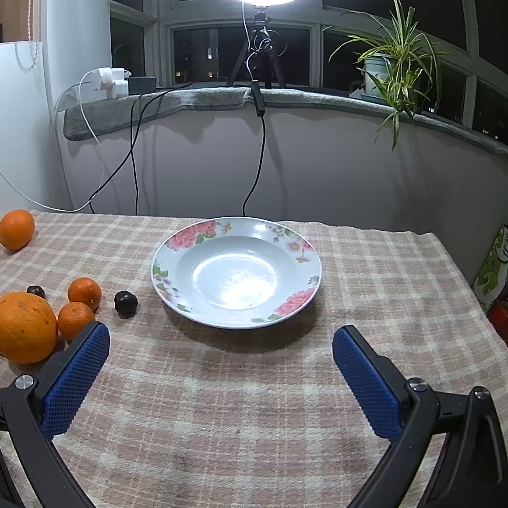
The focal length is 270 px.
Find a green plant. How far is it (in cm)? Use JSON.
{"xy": [410, 60], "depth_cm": 28.9}
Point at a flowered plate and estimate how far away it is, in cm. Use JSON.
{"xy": [225, 271], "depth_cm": 30.4}
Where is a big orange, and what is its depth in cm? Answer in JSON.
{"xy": [23, 331], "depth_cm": 17.5}
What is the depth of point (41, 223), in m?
0.430
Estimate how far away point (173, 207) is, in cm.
59.5
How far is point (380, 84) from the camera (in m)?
0.302
